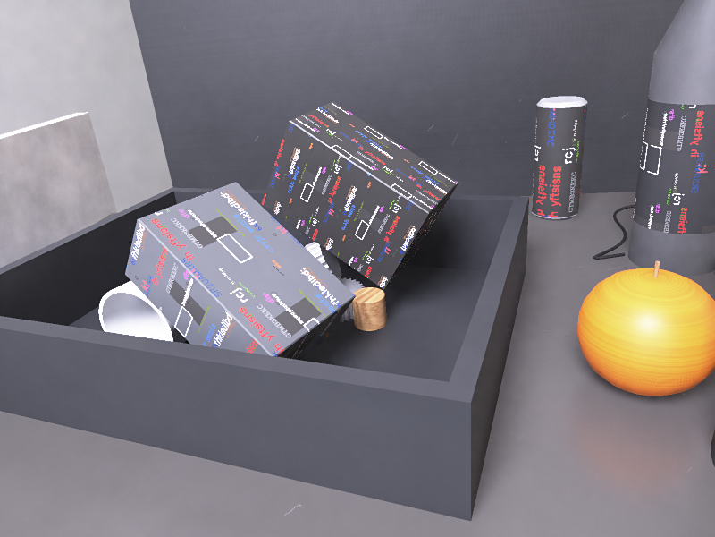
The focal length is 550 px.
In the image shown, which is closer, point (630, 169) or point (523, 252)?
point (523, 252)

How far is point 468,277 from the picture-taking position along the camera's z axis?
0.521 m

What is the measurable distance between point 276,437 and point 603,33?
82.6 centimetres

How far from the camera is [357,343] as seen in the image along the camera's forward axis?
43.4cm

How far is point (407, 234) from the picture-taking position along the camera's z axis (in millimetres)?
409

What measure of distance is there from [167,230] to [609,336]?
0.282m

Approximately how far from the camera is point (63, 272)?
1.627 ft

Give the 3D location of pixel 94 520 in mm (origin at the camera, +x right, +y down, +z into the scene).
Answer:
(-144, 138, 301)

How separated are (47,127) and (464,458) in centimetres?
68.0

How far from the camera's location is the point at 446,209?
0.519m

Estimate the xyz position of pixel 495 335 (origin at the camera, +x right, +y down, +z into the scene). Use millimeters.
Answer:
(81, 39, 322)

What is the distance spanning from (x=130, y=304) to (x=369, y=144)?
0.767ft

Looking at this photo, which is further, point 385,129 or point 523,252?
point 385,129

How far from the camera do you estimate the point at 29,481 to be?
13.06 inches

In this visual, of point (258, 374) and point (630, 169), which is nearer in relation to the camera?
point (258, 374)

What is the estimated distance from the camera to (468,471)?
0.265 meters

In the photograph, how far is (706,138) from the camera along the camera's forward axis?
1.451ft
